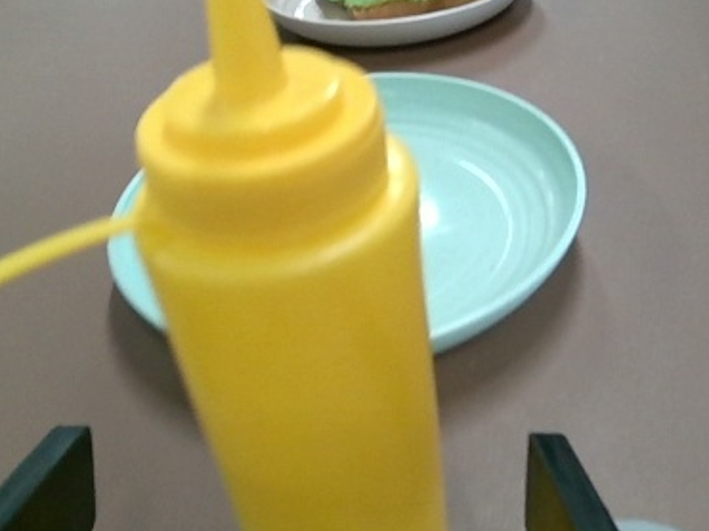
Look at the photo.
**Would the gripper have to move left or right to meet the mint-green plate at (503, 180)? Reply in plain English.**
Relative to my fingers, the mint-green plate at (503, 180) is on my right.

**Lining up with the yellow squeeze bottle at (278, 233) — what's the left/right and up/down move for the gripper? Reply in plain English.**
The sideways and vertical offset from the gripper's axis to the yellow squeeze bottle at (278, 233) is 0.2 centimetres left and 5.9 centimetres up.

**I'd like to know the vertical offset, gripper frame, from my fingers' line to the mint-green plate at (503, 180). Reply in plain English.**
According to the wrist camera, the mint-green plate at (503, 180) sits relative to the claw's center line at 3.9 centimetres up.

**Say the depth of the yellow squeeze bottle at (278, 233). Reply in plain English.**
The photo places the yellow squeeze bottle at (278, 233) at a depth of 10.1 centimetres.

**From the fingertips, how far forward (along the gripper axis) is the mint-green plate at (503, 180)? Reply in plain English.**
To be level with the mint-green plate at (503, 180), the gripper must still advance 17.2 centimetres.

